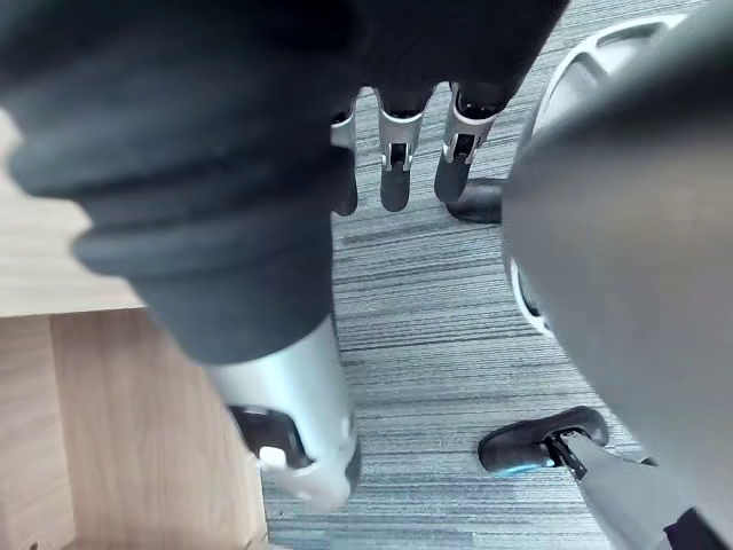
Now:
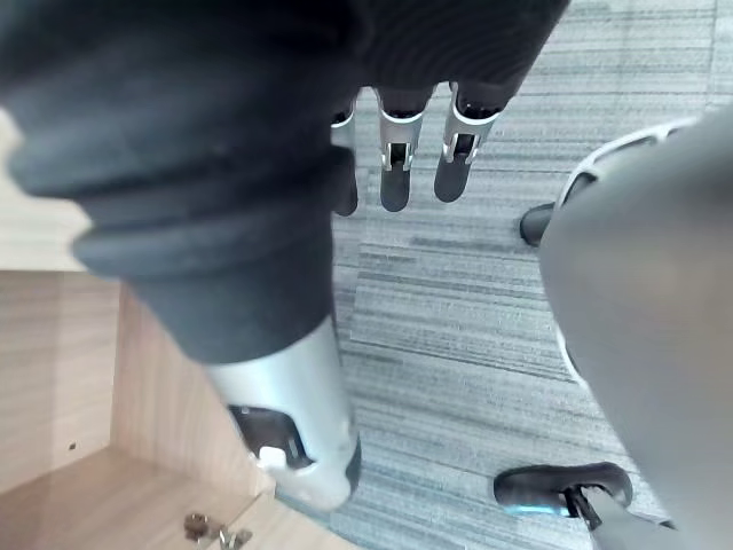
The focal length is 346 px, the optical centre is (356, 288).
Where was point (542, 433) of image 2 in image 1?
[511, 393]
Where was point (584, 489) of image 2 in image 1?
[563, 436]
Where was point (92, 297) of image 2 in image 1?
[24, 378]
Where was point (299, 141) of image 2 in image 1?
on the gripper
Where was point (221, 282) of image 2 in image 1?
on the gripper
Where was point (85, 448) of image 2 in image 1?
[49, 546]
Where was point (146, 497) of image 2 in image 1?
out of view
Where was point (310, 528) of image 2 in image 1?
out of view
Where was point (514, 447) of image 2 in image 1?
[490, 414]
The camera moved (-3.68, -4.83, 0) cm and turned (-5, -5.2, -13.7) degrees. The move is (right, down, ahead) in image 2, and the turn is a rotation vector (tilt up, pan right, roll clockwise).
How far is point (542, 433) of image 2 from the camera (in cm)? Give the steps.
Match in image 1: (511, 393)
Lens distortion: small
Corrected for the turn = (511, 393) rotated by (5, 5.2, 13.7) degrees = (518, 402)
Shift in y = 402 - 433 = -31 px
Pixels from centre = 402 - 288 = 114 px
Depth = (focal length * move down - pixels from centre * move ahead) / shift = (346 * (-4.83) - 114 * 0) / (-31) = (-1671.18 - 0) / (-31) = -1671.18 / (-31) = 53.9 cm
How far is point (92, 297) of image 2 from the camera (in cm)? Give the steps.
Match in image 1: (24, 378)
Lens distortion: small
Corrected for the turn = (24, 378) rotated by (5, 5.2, 13.7) degrees = (75, 271)
Shift in y = 271 - 297 = -26 px
Pixels from centre = 271 - 288 = -17 px
Depth = (focal length * move down - pixels from centre * move ahead) / shift = (346 * (-4.83) - (-17) * 0) / (-26) = (-1671.18 - 0) / (-26) = -1671.18 / (-26) = 64.3 cm
